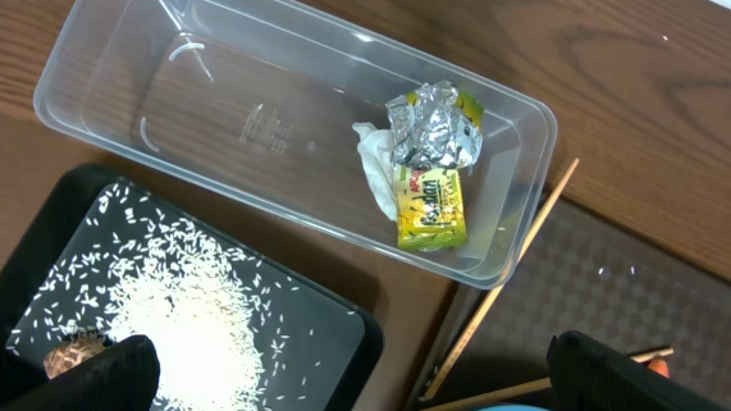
Q1. Which way — left or right — should the gripper slide to avoid the wrapper?
(1) left (2) right
A1. (1)

Q2. If the wrapper were picked up and set down at the tub near column 136, row 54, which way would it have moved across the image: left or right?
(1) left (2) right
A2. (1)

Q3. Does a 4 in forward stroke of the gripper carry the fingertips past the tub near column 136, row 54?
(1) No (2) Yes
A3. (1)

Q4. For the rice, the stationary target, which direction must the wrapper be moved horizontally in the image?
(1) left (2) right
A4. (1)

Q5. is the rice down or up from the wrapper in the photo? select one
(1) up (2) down
A5. (2)

Q6. Toward the tub near column 136, row 54, does the wrapper need to move up or down in the image?
(1) up (2) down
A6. (1)

